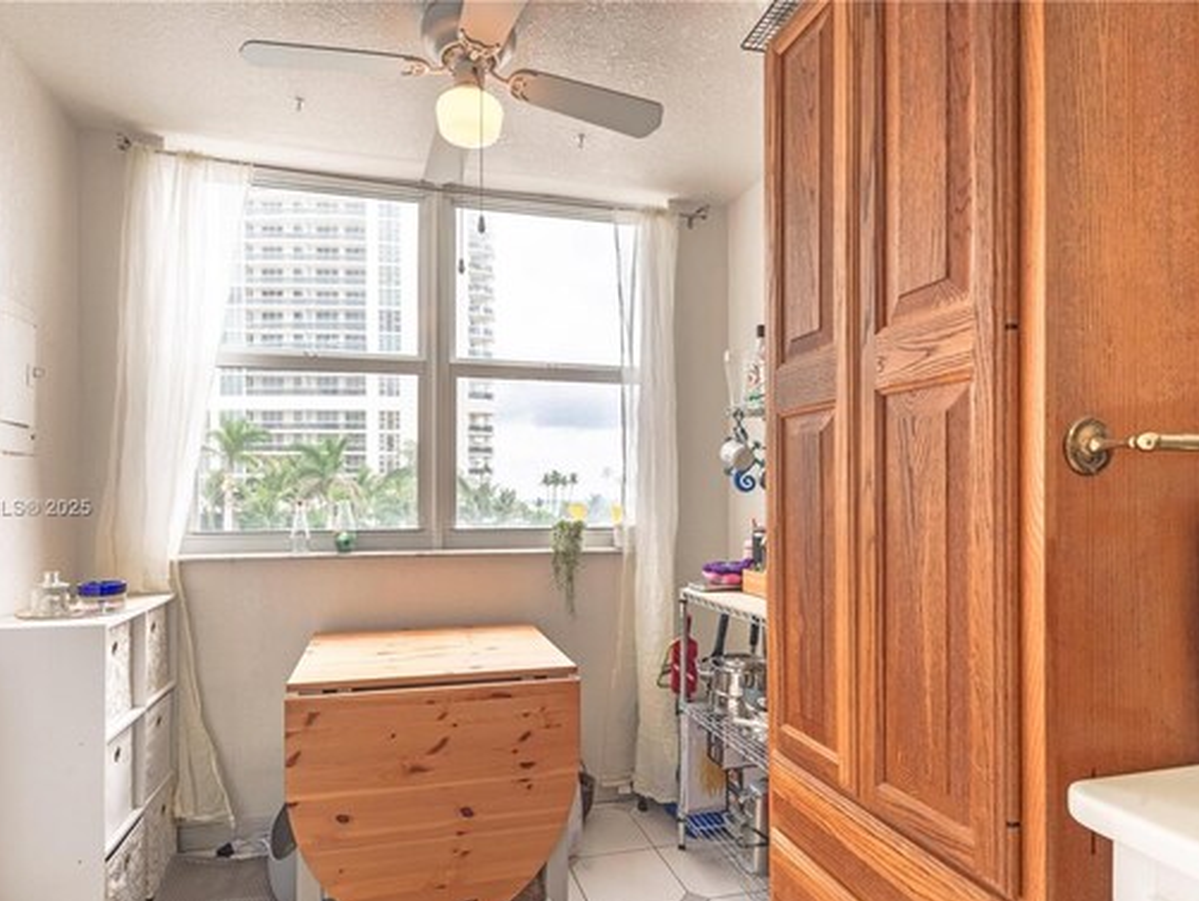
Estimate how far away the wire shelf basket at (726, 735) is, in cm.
216.1
